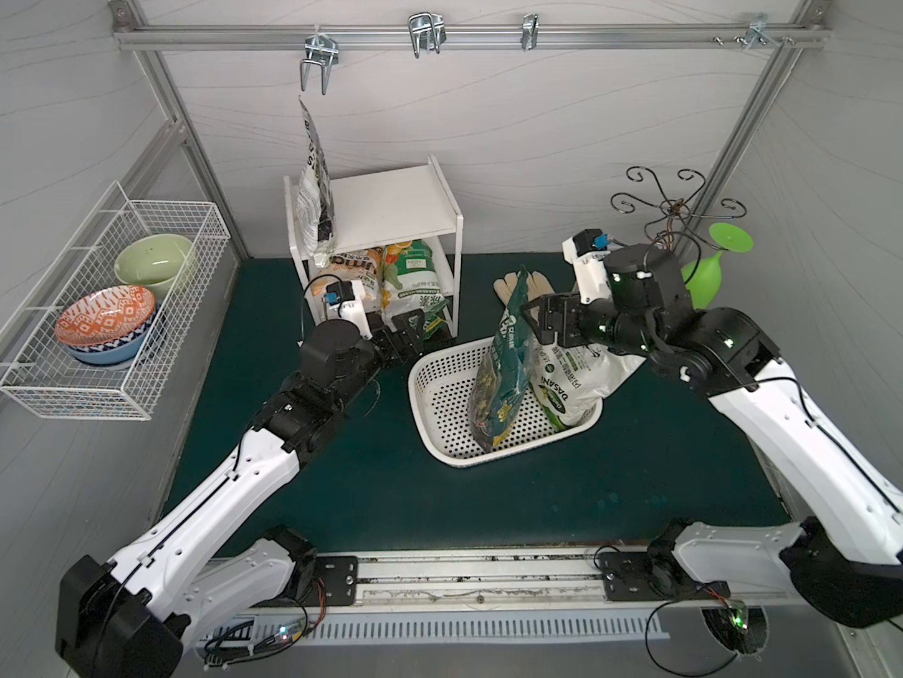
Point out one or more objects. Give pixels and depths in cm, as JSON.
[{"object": "black white fertilizer bag", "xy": [316, 224], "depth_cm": 69.0}, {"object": "copper scroll stand rod", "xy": [646, 194], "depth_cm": 90.5}]
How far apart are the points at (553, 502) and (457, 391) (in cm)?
28.1
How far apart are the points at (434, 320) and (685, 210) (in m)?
0.564
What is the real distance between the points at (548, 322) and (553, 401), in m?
0.364
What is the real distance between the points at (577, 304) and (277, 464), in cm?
39.7
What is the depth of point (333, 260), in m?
0.877
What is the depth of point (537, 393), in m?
0.925
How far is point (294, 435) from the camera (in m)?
0.525
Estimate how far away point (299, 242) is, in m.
0.738
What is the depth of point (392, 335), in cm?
65.0
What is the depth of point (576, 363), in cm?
87.1
